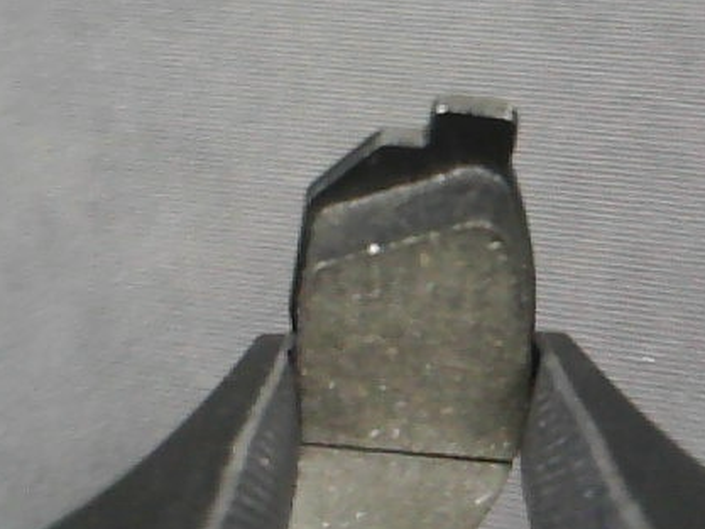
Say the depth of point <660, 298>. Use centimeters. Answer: About 29cm
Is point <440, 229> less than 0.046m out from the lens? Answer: No
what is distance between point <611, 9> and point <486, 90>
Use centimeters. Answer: About 6cm
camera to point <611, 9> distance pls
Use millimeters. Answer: About 308mm
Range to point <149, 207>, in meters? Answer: About 0.33m
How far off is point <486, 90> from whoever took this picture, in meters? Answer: About 0.31m
